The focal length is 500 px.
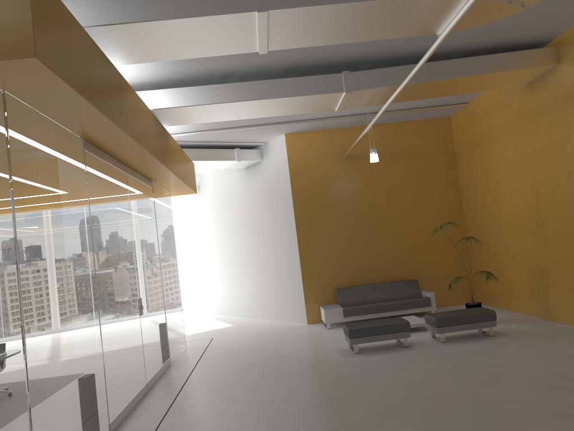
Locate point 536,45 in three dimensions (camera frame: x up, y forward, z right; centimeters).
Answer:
(268, 786, 395)

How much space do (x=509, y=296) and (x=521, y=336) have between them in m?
2.51

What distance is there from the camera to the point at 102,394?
208 inches

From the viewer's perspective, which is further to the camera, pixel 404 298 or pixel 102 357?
pixel 404 298

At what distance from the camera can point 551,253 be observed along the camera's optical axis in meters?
8.43

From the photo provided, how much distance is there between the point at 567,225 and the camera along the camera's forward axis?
7.89m

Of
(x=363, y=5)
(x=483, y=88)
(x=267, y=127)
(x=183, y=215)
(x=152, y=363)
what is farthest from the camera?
(x=183, y=215)

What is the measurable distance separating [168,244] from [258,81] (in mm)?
4037

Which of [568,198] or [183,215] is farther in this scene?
[183,215]

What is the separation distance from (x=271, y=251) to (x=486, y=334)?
233 inches

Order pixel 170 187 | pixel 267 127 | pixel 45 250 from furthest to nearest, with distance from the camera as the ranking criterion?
pixel 267 127 > pixel 170 187 > pixel 45 250

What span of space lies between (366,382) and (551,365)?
7.37 feet

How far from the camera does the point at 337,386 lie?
6216mm

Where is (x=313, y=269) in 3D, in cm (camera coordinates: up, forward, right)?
(-126, 1161, 62)

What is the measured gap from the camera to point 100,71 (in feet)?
16.0

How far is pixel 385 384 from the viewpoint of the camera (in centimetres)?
607

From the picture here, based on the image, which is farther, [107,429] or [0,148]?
[107,429]

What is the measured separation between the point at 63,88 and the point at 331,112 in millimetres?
6997

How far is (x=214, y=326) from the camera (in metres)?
13.1

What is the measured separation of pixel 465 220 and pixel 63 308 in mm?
9645

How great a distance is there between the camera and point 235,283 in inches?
572

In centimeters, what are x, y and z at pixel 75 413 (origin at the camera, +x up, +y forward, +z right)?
(-181, 456, -194)

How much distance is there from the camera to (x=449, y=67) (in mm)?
7560
